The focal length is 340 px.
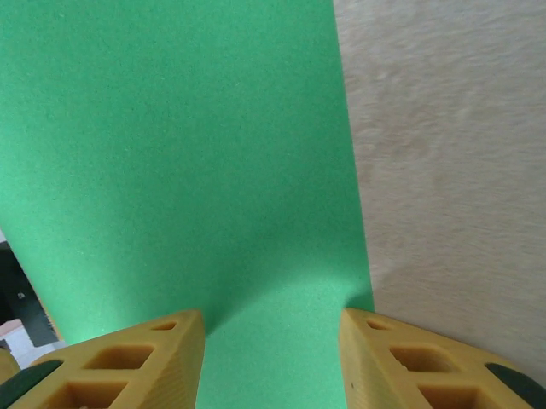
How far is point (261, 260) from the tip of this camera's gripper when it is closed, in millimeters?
18

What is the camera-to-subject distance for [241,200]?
0.094m

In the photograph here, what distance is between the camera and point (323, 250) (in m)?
0.086

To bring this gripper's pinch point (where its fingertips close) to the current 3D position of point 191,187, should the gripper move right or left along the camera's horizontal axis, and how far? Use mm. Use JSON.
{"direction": "left", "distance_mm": 25}

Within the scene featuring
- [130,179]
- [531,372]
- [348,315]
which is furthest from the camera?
[130,179]

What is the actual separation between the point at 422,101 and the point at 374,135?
0.43 inches

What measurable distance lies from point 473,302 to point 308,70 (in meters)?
0.058

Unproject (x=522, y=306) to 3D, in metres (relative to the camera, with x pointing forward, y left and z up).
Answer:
(0.061, -0.046, -0.019)

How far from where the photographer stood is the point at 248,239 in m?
0.098

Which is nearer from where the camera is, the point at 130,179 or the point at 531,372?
the point at 531,372

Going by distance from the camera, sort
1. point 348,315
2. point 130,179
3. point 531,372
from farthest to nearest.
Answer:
point 130,179
point 348,315
point 531,372

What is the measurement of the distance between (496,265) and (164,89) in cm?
9.0

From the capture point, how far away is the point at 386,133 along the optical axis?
0.065 m

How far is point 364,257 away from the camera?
0.262ft

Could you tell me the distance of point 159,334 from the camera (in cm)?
7.5

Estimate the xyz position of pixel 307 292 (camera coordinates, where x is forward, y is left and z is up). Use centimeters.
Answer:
(9.4, -1.0, -2.5)

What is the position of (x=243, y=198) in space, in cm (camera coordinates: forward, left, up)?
(9.3, 0.8, 0.1)

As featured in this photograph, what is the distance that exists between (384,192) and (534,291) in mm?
31

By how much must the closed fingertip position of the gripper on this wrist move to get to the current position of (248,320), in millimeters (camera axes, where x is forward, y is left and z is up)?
(19, 8, -6)

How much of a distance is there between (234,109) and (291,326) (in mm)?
66

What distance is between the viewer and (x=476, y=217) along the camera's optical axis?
0.060 meters

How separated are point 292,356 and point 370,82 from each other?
0.086 meters

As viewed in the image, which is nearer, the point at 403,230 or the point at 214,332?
the point at 403,230

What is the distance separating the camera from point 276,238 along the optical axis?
3.63 inches

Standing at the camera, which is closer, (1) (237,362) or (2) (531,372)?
(2) (531,372)

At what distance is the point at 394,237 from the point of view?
0.072 metres

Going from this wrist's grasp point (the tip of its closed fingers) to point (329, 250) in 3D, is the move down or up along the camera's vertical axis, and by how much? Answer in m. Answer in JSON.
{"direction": "up", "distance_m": 0.022}
